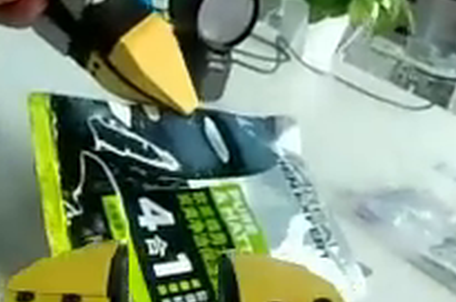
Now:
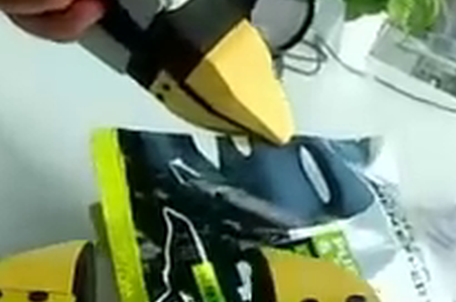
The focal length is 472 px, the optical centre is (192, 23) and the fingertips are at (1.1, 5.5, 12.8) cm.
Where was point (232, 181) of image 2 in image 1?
[140, 139]
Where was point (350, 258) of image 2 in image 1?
[246, 210]
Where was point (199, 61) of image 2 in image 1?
[115, 43]
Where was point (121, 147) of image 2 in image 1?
[51, 107]
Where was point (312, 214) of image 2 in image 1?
[210, 169]
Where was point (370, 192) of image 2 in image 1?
[272, 159]
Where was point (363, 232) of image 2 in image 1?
[261, 190]
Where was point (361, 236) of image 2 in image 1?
[259, 194]
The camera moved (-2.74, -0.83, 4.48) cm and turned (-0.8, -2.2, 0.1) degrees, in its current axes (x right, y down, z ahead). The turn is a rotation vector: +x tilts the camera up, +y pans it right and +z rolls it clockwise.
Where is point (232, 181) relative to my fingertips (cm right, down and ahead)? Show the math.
In image 1: (140, 139)
Lens distortion: small
With the camera's turn undone = (140, 139) rotated by (0.8, 2.2, -0.1) degrees = (159, 132)
Shift in x = 159 - 232 = -73 px
Pixels from centre = 159 - 192 = -33 px
Depth = (focal length * move right - pixels from centre * move ahead) / shift = (472 * (-2.74) - (-33) * 4.48) / (-73) = (-1293.28 - (-147.84)) / (-73) = -1145.44 / (-73) = 15.7 cm
Right of the camera: about 1.4 cm
Down from the camera: about 5.5 cm
Offset = (right, down, depth) - fingertips = (1.4, 5.5, 15.7) - (1.1, 5.5, 12.8) = (0.3, 0.0, 2.9) cm
Between the fingers? no
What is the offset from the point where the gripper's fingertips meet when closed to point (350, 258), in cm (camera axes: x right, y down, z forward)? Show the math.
In image 1: (246, 210)
Lens distortion: too large to triangulate
Depth: about 15.6 cm
Right of the camera: about 6.0 cm
Down from the camera: about 9.0 cm
Offset = (right, down, depth) - fingertips = (6.0, 9.0, 15.6) - (1.1, 5.5, 12.8) = (4.9, 3.5, 2.8) cm
Between the fingers? no
